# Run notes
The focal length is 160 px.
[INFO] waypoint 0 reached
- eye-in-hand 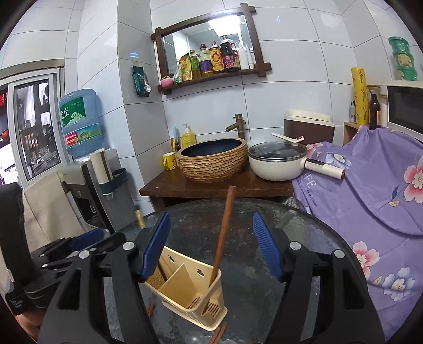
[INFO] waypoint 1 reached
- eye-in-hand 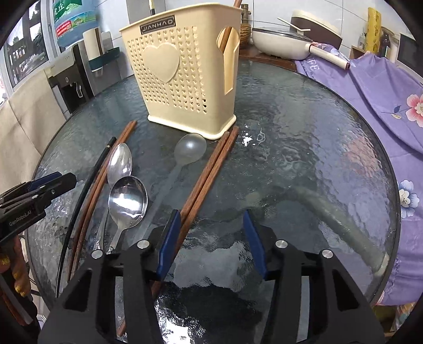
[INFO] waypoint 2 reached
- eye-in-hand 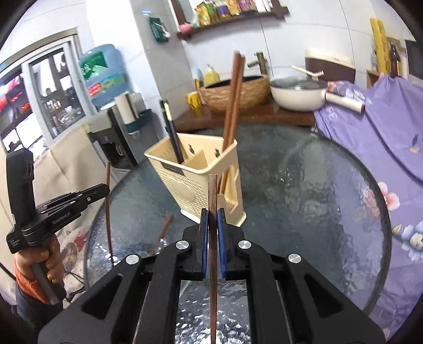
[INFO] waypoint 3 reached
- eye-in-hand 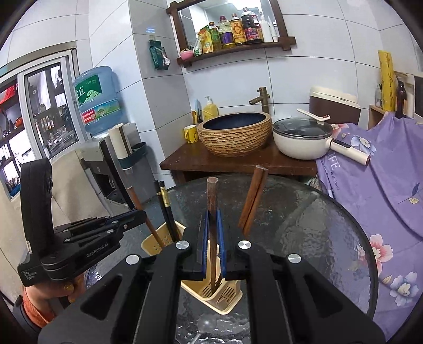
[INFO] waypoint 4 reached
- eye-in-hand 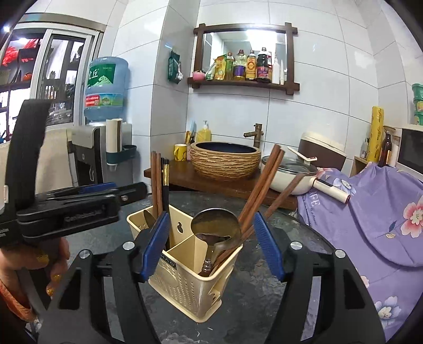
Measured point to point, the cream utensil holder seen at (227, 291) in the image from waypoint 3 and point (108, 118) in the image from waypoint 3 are 95.6 centimeters apart.
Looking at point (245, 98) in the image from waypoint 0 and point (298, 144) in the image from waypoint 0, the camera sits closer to point (298, 144) in the image from waypoint 0.
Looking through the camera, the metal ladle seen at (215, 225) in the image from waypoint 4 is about 14.7 centimeters away.
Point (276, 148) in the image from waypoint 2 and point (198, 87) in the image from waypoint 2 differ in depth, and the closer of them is point (276, 148) in the image from waypoint 2.
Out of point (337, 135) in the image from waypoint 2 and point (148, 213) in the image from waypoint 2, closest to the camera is point (148, 213) in the image from waypoint 2.
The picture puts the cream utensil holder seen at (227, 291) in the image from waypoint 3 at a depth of 17.4 centimeters.
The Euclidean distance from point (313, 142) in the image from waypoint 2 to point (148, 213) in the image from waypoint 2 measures 50.9 centimeters.
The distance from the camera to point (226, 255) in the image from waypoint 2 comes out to 7.0 centimeters.
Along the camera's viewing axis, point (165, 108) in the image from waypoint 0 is 113.2 centimeters out.
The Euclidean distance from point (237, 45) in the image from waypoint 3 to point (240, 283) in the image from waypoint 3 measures 106.4 centimeters.
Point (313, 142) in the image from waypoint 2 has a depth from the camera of 42.0 centimeters.
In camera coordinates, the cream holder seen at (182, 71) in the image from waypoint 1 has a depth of 14.5 centimeters.
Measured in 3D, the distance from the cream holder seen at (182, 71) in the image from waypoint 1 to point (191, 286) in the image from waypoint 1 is 19.8 centimeters.
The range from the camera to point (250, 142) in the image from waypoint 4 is 108.3 centimeters.
